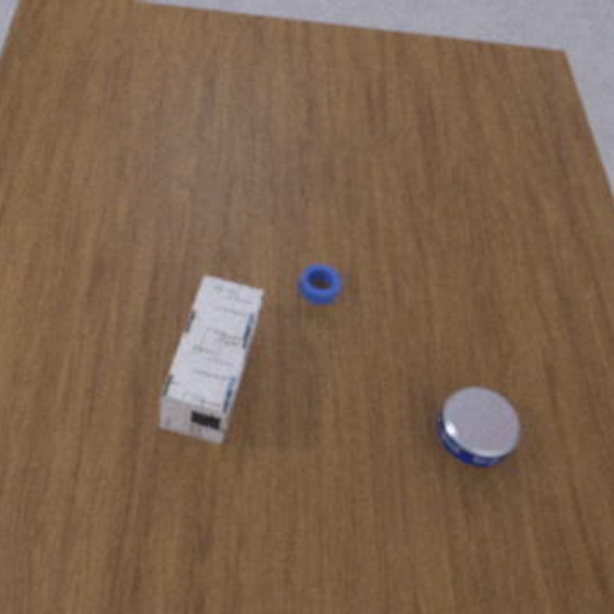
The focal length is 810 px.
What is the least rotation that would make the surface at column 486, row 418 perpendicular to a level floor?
90°

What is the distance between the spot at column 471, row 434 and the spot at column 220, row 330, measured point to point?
11.4 in

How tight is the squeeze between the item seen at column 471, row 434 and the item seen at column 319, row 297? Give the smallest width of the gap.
7.3 in

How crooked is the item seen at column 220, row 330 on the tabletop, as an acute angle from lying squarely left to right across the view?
79°

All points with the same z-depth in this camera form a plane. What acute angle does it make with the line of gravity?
52°

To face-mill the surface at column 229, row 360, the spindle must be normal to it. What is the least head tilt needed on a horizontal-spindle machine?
89°

